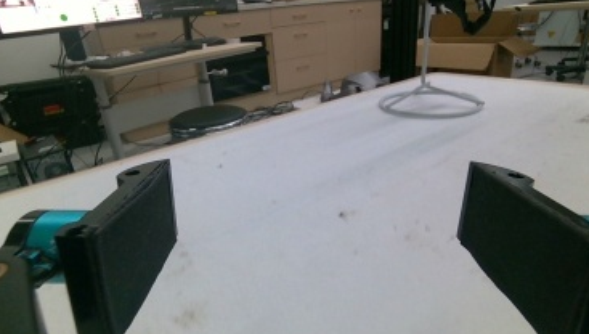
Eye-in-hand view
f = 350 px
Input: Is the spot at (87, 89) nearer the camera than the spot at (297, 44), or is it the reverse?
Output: the spot at (87, 89)
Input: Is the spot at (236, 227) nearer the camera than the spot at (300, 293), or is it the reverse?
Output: the spot at (300, 293)
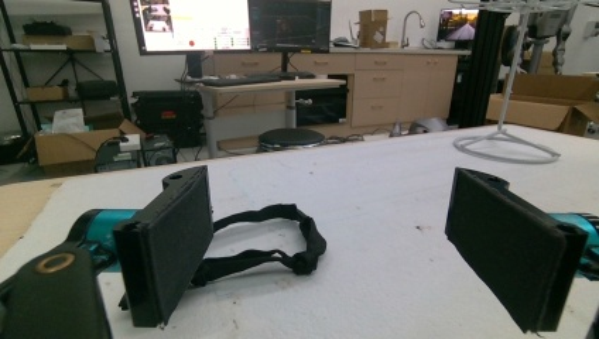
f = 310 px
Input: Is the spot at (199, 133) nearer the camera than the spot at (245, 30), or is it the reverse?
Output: the spot at (245, 30)
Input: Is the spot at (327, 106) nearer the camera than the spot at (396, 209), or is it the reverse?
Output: the spot at (396, 209)
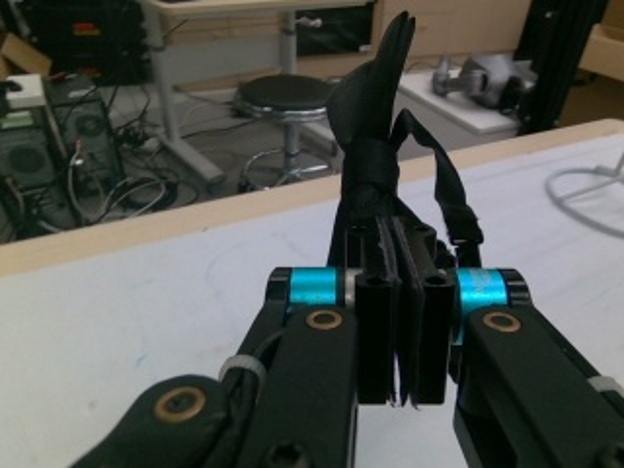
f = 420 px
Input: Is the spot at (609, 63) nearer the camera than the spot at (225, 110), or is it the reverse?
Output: the spot at (609, 63)
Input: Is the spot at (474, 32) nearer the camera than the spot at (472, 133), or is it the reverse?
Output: the spot at (472, 133)
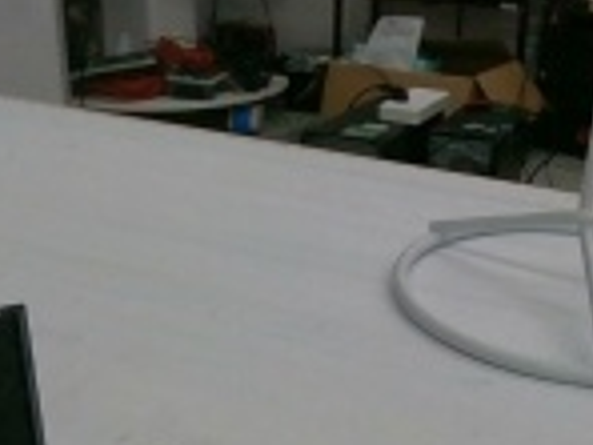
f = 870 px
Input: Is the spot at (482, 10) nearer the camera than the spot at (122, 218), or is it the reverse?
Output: the spot at (122, 218)
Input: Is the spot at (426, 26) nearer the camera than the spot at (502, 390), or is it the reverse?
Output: the spot at (502, 390)
